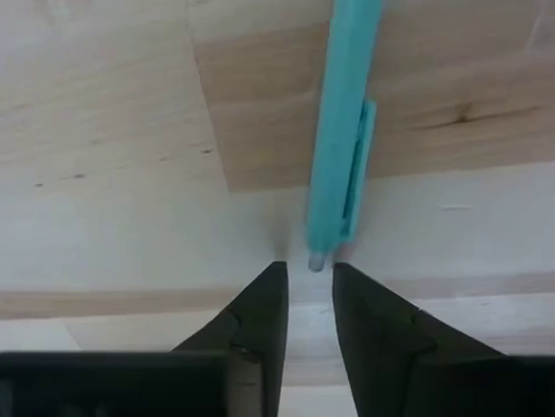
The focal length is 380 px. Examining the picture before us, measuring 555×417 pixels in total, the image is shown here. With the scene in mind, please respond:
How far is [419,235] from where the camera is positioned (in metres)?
0.105

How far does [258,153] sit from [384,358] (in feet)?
0.181

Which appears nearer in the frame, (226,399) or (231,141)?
(226,399)

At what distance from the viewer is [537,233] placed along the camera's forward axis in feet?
0.335

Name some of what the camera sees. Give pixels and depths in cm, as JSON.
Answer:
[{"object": "teal pen", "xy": [341, 127], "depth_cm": 8.5}]

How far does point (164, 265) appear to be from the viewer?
119 millimetres

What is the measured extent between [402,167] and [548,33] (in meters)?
0.039

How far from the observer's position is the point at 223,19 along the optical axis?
0.080 meters

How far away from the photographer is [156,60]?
85 millimetres

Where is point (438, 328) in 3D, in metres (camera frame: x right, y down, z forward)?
(0.029, 0.021, 0.067)

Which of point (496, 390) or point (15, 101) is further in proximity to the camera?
point (15, 101)

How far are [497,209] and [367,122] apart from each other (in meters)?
0.045

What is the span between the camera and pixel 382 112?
8.8 centimetres

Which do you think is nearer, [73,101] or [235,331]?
[235,331]

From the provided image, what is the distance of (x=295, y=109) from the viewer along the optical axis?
0.292ft

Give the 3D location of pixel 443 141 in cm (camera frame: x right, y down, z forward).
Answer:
(4.0, -1.6, 9.0)

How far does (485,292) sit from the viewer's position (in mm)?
115

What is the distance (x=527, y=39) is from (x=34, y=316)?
0.560 feet
